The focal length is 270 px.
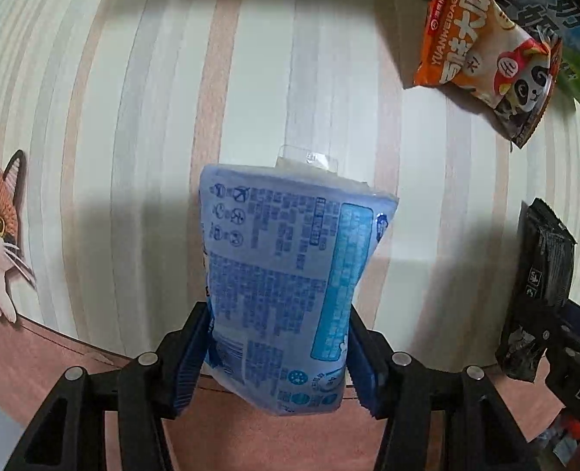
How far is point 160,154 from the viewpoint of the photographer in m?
0.124

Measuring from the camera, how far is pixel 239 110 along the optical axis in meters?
0.120

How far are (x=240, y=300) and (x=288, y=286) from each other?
16 millimetres

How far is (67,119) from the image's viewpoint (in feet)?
0.374

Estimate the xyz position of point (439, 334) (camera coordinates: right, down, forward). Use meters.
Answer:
(0.105, 0.068, 0.156)

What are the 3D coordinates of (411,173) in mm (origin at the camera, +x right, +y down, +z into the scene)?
(65, -33, 128)

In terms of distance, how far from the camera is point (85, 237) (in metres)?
0.133

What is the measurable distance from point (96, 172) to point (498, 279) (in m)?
0.275

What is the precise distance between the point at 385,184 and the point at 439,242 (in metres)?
0.049

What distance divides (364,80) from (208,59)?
0.080 metres

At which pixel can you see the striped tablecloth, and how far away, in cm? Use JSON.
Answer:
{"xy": [117, 116], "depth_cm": 11.7}

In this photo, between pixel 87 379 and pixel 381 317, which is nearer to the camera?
pixel 87 379

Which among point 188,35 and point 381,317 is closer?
point 188,35

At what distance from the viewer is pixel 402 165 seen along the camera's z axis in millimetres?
127

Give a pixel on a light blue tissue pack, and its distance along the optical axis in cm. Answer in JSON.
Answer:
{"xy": [287, 280], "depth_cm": 7.4}

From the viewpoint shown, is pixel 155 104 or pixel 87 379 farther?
pixel 155 104

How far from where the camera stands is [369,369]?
72mm

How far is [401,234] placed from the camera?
0.136 metres

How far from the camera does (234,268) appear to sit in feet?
0.255

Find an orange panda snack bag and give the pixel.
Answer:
[481, 40]
